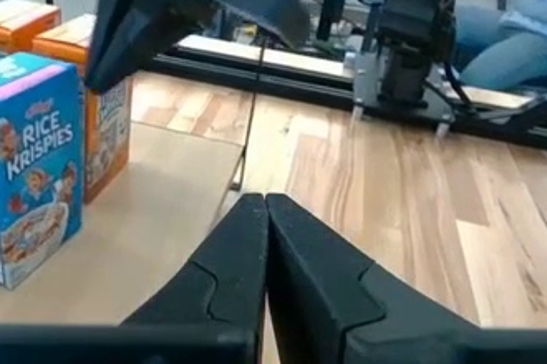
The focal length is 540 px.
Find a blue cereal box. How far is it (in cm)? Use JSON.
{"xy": [9, 105], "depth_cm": 27.6}
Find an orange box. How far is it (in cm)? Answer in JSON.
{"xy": [60, 45], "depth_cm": 35.0}
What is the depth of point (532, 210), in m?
0.544
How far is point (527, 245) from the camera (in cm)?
48.8
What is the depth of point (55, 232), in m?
0.347
